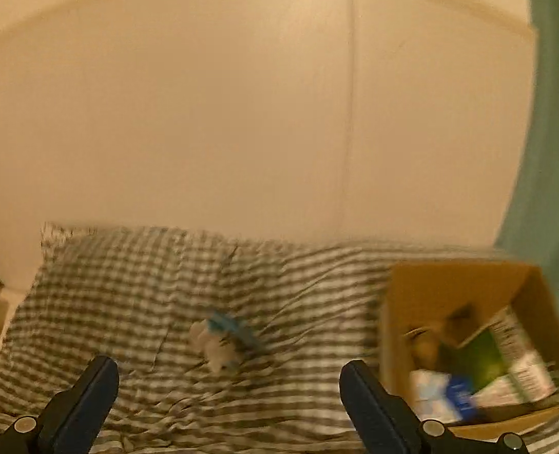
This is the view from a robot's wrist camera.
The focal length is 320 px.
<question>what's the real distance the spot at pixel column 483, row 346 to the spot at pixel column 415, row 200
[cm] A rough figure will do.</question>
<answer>28</answer>
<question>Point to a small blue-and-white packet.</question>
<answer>column 226, row 341</answer>
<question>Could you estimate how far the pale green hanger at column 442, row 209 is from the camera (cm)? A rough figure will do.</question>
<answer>Not in view.</answer>
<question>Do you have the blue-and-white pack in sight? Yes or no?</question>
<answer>Yes.</answer>
